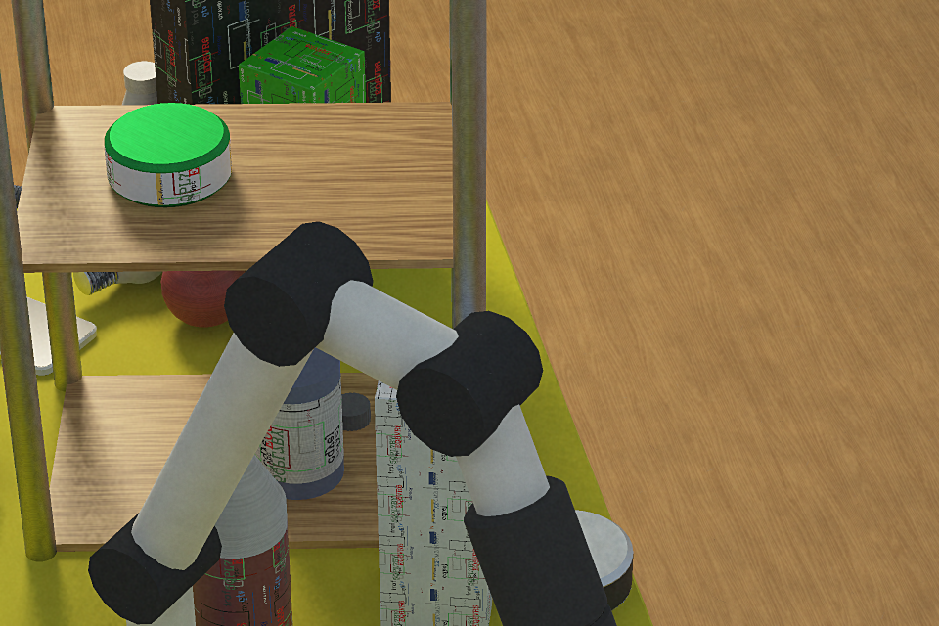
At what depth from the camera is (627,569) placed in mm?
1917

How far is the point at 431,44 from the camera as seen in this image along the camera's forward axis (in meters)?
3.868

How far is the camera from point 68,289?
2078mm

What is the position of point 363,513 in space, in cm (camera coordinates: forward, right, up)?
(200.2, -7.6, -14.3)

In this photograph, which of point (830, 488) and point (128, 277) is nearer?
point (128, 277)

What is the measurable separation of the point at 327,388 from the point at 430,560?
16.6cm

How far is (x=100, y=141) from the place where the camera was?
195.4cm

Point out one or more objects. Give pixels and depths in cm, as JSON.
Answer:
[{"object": "cap", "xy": [355, 412], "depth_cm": 207.3}]

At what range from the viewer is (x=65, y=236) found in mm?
1859

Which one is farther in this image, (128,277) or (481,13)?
(128,277)

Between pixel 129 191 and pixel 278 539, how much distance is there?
26.1 cm

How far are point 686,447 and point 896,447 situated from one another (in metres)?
0.236

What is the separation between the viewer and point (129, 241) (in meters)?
1.855

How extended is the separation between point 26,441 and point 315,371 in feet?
0.674

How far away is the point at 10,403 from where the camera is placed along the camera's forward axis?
1.891 m

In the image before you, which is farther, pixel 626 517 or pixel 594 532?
pixel 626 517

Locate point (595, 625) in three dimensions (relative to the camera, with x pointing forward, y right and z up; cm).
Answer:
(153.7, 6.9, -17.1)

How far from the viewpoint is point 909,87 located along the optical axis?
12.379 feet
